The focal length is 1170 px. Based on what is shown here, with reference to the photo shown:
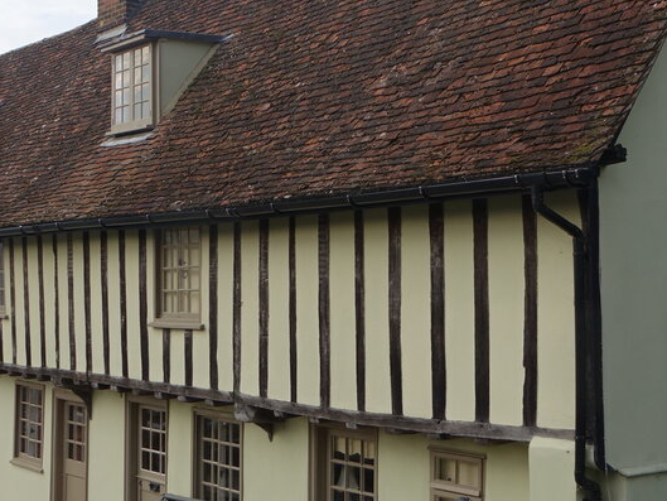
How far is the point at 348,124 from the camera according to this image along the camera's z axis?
37.5 ft

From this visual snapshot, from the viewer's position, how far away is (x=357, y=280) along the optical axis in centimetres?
1073

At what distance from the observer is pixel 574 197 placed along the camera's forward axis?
29.6 feet

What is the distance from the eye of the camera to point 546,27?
33.7 feet

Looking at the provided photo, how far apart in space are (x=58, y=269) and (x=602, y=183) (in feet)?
28.4

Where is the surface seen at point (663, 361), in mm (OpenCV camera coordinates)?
(2670, 895, 9411)

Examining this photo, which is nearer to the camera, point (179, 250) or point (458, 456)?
point (458, 456)

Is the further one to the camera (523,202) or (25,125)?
(25,125)

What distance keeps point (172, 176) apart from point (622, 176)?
5.96 metres

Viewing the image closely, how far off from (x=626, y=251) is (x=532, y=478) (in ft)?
6.34

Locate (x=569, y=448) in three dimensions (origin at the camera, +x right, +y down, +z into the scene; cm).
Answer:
(180, 151, 892)

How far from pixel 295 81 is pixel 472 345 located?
182 inches

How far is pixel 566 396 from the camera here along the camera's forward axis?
8976 millimetres

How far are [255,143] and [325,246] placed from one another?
2.03 meters

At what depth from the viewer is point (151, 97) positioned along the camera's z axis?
15.2 m

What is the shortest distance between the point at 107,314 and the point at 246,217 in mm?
3496

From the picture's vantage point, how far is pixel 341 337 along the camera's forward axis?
10908mm

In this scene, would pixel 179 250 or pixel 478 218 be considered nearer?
pixel 478 218

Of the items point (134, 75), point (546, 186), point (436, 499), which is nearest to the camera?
point (546, 186)

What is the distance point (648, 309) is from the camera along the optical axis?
933 centimetres

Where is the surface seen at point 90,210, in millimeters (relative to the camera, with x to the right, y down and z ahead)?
(-2981, -498, 14401)

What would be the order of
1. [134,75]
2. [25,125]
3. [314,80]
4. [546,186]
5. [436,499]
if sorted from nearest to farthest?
[546,186]
[436,499]
[314,80]
[134,75]
[25,125]

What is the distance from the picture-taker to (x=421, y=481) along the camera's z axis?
1063 centimetres
